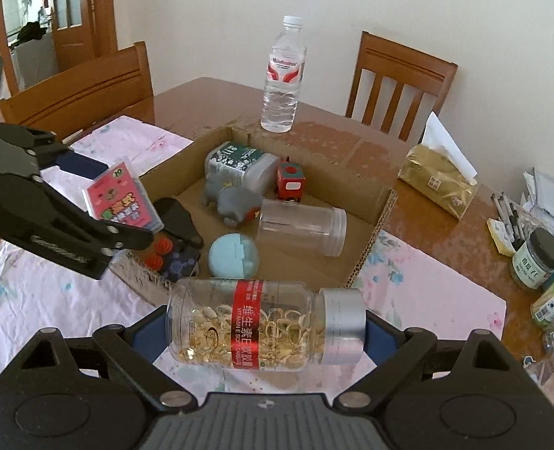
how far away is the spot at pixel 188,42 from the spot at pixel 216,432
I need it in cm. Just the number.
178.1

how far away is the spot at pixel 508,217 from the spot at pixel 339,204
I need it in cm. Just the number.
35.5

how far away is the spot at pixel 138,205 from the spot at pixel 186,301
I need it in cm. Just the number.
13.8

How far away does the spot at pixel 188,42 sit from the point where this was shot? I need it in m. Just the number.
1.401

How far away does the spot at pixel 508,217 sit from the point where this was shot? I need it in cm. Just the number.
44.5

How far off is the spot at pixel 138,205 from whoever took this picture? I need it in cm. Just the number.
22.7

